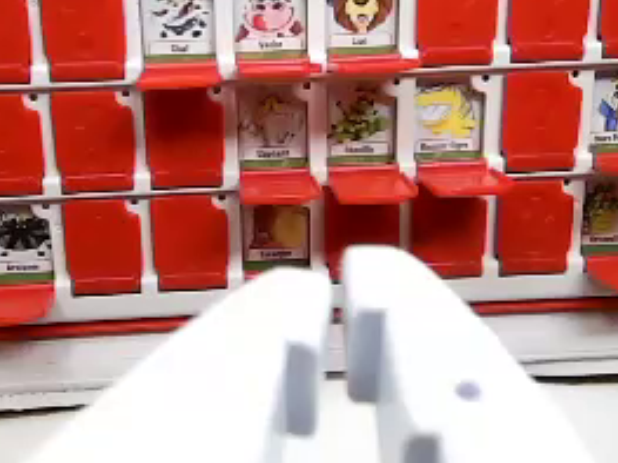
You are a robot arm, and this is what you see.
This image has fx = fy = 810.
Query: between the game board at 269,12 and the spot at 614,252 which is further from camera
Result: The spot at 614,252.
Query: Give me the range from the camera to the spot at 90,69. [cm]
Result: 27.2 cm.
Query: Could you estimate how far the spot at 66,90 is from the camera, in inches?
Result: 10.8 in.
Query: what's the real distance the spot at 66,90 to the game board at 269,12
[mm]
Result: 75 mm.
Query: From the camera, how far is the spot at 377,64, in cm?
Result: 27.9 cm.
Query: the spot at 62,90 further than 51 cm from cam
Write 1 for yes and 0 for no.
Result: 0
